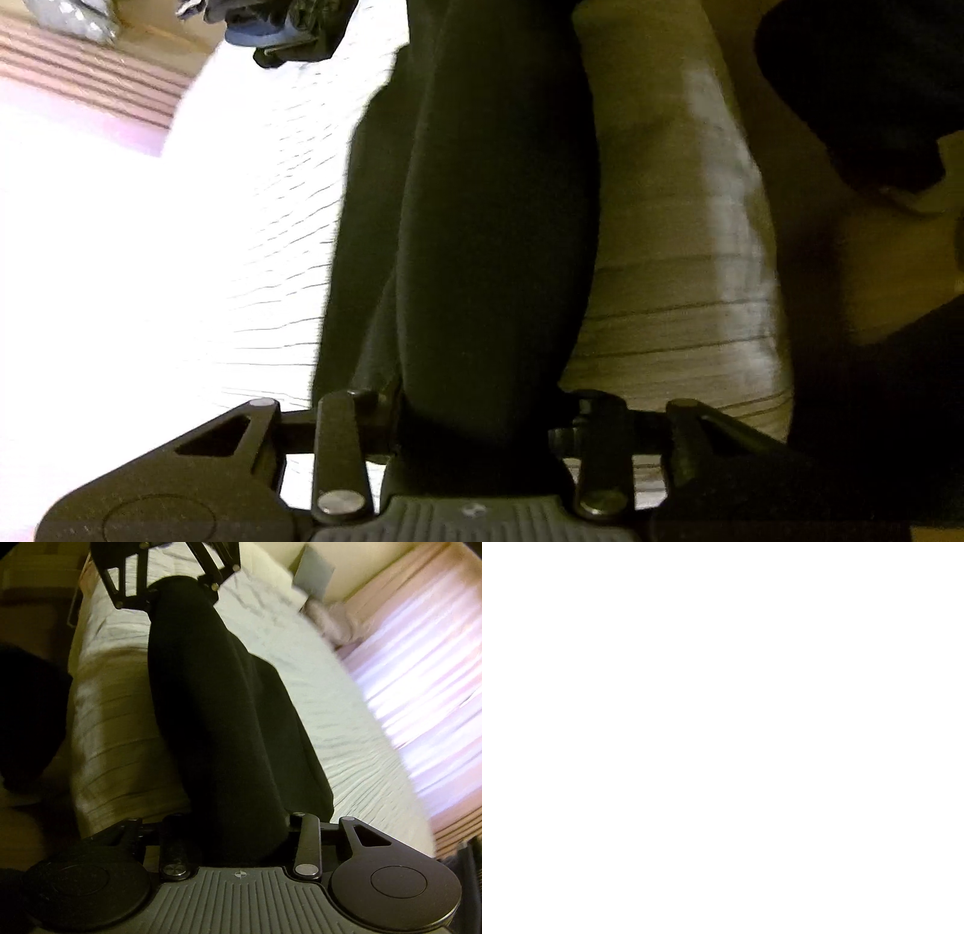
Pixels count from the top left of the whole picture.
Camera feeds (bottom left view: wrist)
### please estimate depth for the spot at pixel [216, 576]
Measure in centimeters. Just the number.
22

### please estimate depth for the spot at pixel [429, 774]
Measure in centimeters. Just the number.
132

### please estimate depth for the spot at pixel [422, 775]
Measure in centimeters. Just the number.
136

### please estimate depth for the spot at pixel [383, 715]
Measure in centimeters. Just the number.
154

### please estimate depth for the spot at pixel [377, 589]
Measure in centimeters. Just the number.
134

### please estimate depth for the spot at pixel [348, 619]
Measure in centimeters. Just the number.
155

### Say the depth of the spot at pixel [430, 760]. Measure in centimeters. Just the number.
130

